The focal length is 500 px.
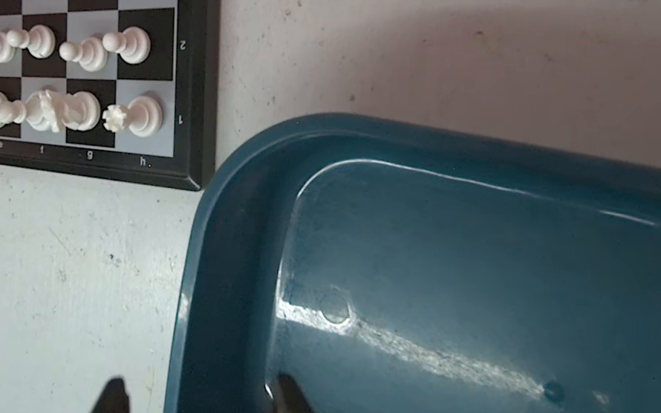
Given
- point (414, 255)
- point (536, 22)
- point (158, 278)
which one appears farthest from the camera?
point (158, 278)

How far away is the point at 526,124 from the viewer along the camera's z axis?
0.21 meters

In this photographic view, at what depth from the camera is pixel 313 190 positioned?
0.731 feet

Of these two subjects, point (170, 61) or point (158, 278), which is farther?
point (158, 278)

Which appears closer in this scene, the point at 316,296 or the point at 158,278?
the point at 316,296

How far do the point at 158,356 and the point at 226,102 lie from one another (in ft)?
0.43

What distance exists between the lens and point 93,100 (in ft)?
0.72

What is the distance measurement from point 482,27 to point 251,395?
17.3cm

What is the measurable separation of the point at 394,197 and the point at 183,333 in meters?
0.10

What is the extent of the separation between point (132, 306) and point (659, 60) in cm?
24.1

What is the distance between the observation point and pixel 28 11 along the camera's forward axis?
22.4cm

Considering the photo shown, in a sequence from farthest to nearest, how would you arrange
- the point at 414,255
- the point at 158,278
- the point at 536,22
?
the point at 158,278 > the point at 414,255 > the point at 536,22

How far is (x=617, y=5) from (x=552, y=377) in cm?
12.4

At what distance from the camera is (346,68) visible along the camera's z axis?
0.706ft

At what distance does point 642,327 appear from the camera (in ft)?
0.69

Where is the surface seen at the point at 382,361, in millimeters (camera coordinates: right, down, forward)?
(17, 58, 231)

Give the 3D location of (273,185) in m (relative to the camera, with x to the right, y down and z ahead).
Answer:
(-0.024, -0.008, 0.206)

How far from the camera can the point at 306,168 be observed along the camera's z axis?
215mm

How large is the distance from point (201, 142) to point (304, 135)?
0.08 metres

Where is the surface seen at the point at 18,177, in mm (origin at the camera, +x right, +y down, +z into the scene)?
(-184, -13, 263)

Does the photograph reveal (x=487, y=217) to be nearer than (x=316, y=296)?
Yes

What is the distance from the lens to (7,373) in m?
0.29

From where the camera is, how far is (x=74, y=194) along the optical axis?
25.6 centimetres
